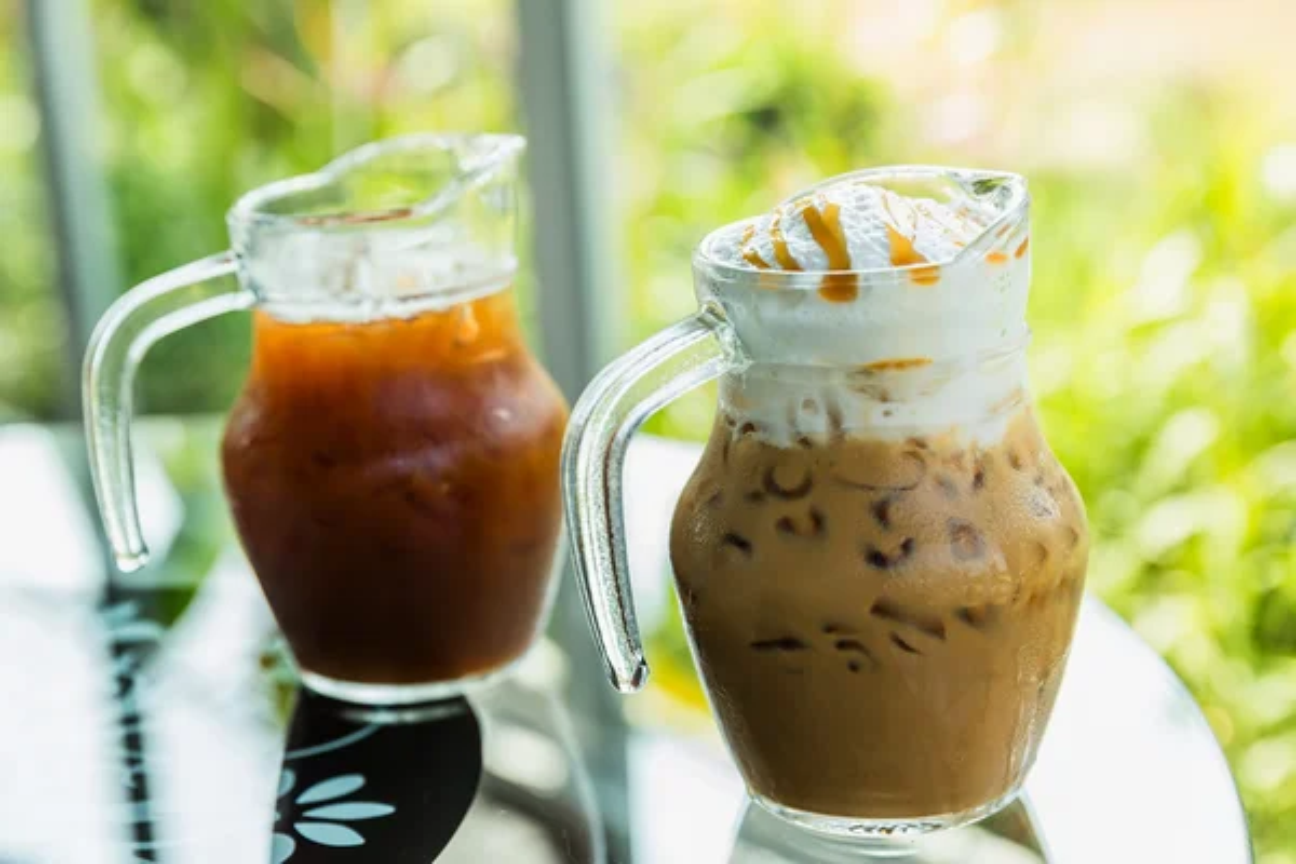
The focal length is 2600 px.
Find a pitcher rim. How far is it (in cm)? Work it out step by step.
Location: (815, 277)
Edge pixels: (694, 264), (1027, 191)
Size in the image = √((1027 − 694)² + (264 − 191)²) = 341 px
Physical size ≈ 7.6 cm
Distance from the camera = focal length × physical size ÷ size in the image = 2600 × 7.6 ÷ 341 = 57.9 cm
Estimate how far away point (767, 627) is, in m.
0.58
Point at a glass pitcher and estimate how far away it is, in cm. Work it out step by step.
Location: (856, 513)
Edge pixels: (830, 182), (875, 830)
Size in the image = √((875 − 830)² + (830 − 182)²) = 650 px
Physical size ≈ 14.4 cm
Distance from the camera = focal length × physical size ÷ size in the image = 2600 × 14.4 ÷ 650 = 57.6 cm
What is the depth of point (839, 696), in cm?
58.0
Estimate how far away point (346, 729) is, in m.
0.68
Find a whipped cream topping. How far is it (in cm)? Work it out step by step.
Location: (878, 307)
Edge pixels: (735, 329), (1029, 281)
Size in the image = √((1029 − 735)² + (329 − 281)²) = 298 px
Physical size ≈ 6.6 cm
Distance from the camera = focal length × physical size ÷ size in the image = 2600 × 6.6 ÷ 298 = 57.6 cm
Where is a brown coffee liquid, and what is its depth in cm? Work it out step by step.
Location: (880, 612)
Edge pixels: (672, 560), (1065, 655)
Size in the image = √((1065 − 672)² + (655 − 560)²) = 404 px
Physical size ≈ 9.0 cm
Distance from the camera = focal length × physical size ÷ size in the image = 2600 × 9.0 ÷ 404 = 57.9 cm
